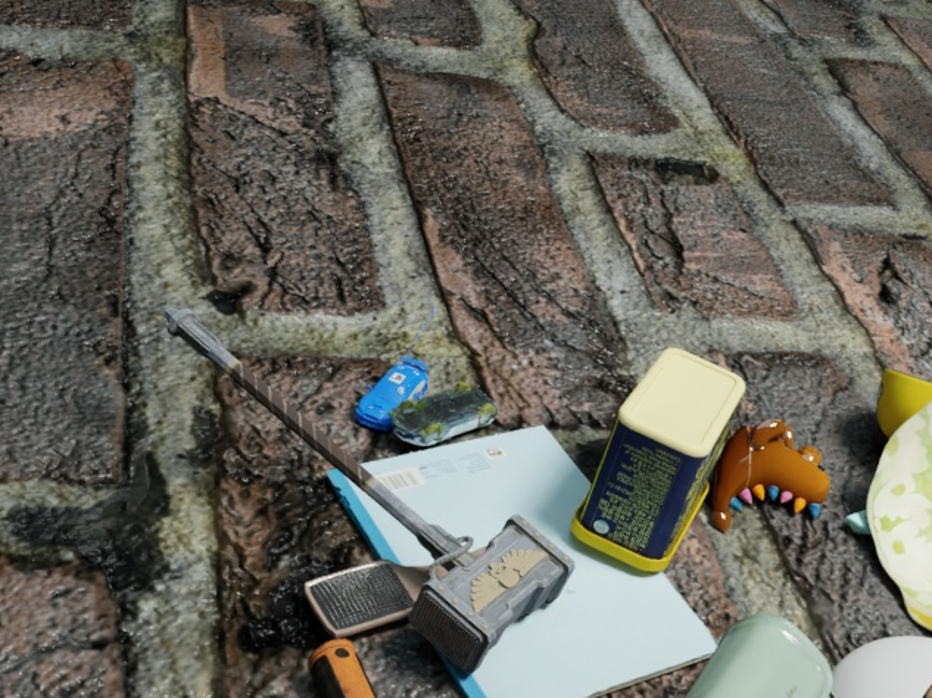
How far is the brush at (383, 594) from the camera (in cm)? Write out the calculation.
Edges: (313, 611), (445, 571)
Real size across the line of sight ≈ 9.0 cm
Apparent size = √((445 − 313)² + (611 − 571)²) = 138 px
Focal length ≈ 1350 px
Depth = focal length × real size / apparent size = 1350 × 9.0 / 138 = 88.0 cm
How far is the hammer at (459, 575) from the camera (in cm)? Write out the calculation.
Edges: (165, 315), (573, 568)
Real size across the line of sight ≈ 31.2 cm
Apparent size = √((573 − 165)² + (568 − 315)²) = 480 px
Depth = focal length × real size / apparent size = 1350 × 31.2 / 480 = 87.8 cm
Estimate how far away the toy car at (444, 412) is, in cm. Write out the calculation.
Edges: (392, 432), (492, 401)
Real size across the line of sight ≈ 7.9 cm
Apparent size = √((492 − 392)² + (432 − 401)²) = 105 px
Depth = focal length × real size / apparent size = 1350 × 7.9 / 105 = 101.6 cm
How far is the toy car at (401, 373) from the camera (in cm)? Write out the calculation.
Edges: (436, 311), (354, 416)
Real size across the line of sight ≈ 10.1 cm
Apparent size = √((436 − 354)² + (416 − 311)²) = 133 px
Depth = focal length × real size / apparent size = 1350 × 10.1 / 133 = 102.5 cm
